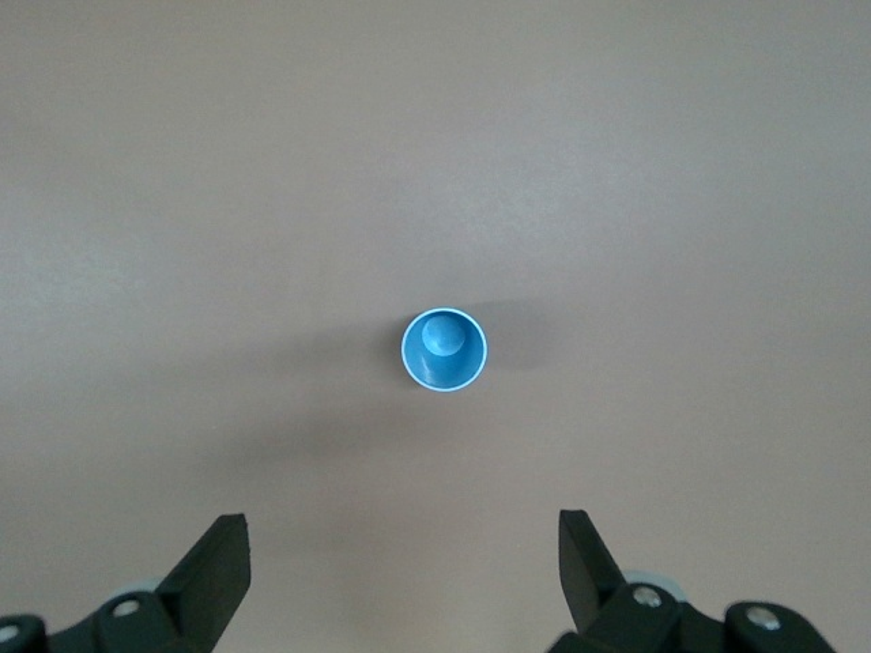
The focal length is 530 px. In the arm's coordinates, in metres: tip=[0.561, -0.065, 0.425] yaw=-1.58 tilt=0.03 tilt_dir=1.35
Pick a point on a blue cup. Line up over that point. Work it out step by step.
Blue cup: at (442, 340)
Going straight down, the gripper lands at: (438, 341)
Error right in the image ~ 0.005 m
Error up in the image ~ 0.000 m
Image right, in the arm's axes = (cos(yaw), sin(yaw)) = (cos(-1.58), sin(-1.58)) = (-0.009, -1.000)
Image up, in the arm's axes = (-sin(yaw), cos(yaw)) = (1.000, -0.009)
Move = error right * image right + error up * image up = 0.005 * (-0.009, -1.000) + 0.000 * (1.000, -0.009) = (0.000, -0.005) m
Goal = tip + move = (0.561, -0.065) + (0.000, -0.005) = (0.561, -0.070) m
Distance to move = sqrt(0.000**2 + (-0.005)**2) = 0.005 m
Lined up already (within 0.02 m)? 0.005 < 0.02, so yes
